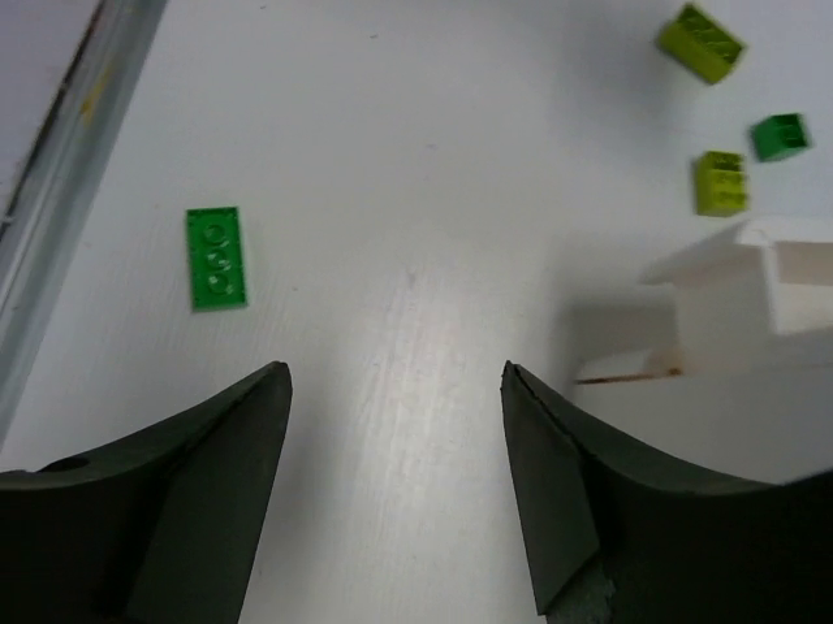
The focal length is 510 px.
If I'm facing the camera, should I look to my right or left of the yellow-green lego seen at x=695, y=38 to find the dark green lego seen at x=215, y=252? Return JSON.
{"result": "right"}
Suppose the picture is mirrored left-to-right. Is the dark green lego seen at x=215, y=252 then to the right or left of the yellow-green lego seen at x=695, y=38? Return JSON.
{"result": "right"}
